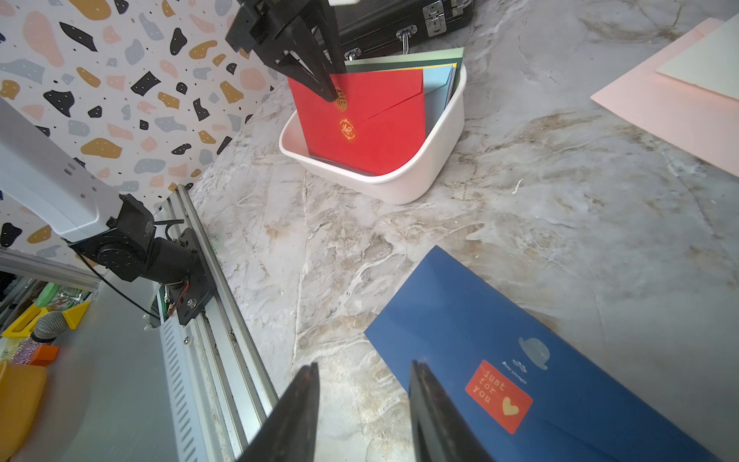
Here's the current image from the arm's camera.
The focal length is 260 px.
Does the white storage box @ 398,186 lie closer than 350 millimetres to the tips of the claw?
yes

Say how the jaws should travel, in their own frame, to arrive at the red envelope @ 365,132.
1 millimetre left; 47 millimetres up; 255 millimetres forward

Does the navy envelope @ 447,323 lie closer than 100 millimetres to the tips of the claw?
no

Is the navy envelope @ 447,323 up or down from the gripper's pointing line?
down

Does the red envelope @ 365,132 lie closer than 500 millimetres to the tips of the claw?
yes

